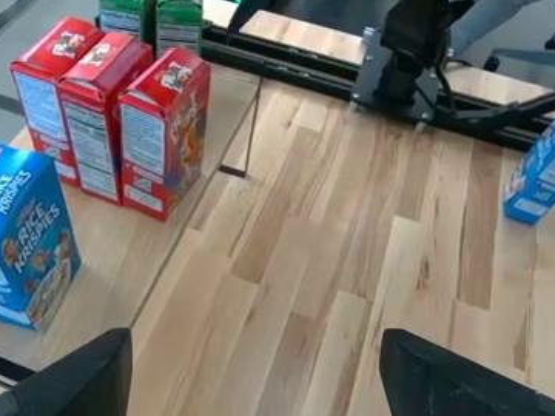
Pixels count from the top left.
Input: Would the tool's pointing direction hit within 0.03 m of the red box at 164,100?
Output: No.
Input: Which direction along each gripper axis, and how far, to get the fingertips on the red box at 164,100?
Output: Left: 0.048 m / up: 0.045 m / forward: 0.271 m.
